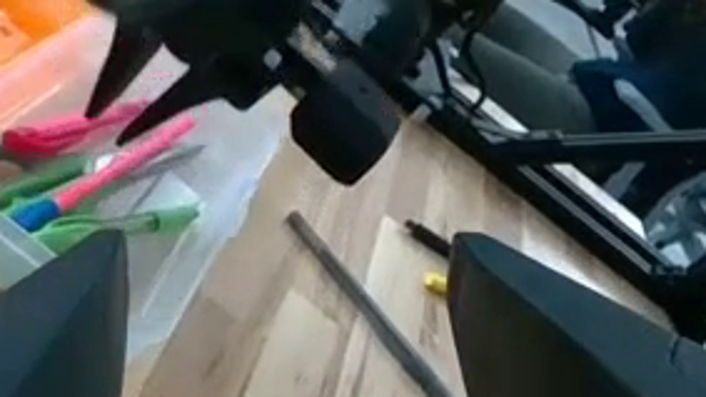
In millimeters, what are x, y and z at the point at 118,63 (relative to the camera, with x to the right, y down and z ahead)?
(-103, -59, 341)

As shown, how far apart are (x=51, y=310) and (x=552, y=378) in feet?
0.163

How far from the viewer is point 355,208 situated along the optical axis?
569 millimetres

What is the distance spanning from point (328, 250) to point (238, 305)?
3.81 inches

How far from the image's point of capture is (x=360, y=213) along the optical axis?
566mm

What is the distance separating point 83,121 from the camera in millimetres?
399

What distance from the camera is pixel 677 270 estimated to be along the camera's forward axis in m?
0.829

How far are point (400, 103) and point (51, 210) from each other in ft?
1.515

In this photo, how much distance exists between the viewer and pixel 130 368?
34.2 cm

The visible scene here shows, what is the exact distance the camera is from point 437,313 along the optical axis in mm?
545

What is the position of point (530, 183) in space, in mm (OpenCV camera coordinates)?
(161, -16, 790)

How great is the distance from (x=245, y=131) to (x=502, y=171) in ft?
1.171

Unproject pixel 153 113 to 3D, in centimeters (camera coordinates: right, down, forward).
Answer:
(-9.0, -3.8, 35.2)

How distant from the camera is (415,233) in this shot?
23.51 inches

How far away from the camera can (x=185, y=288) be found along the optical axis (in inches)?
15.24

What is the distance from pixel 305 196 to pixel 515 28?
1.607 metres

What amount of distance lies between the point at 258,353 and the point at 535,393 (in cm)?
32.6

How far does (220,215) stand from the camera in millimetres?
433
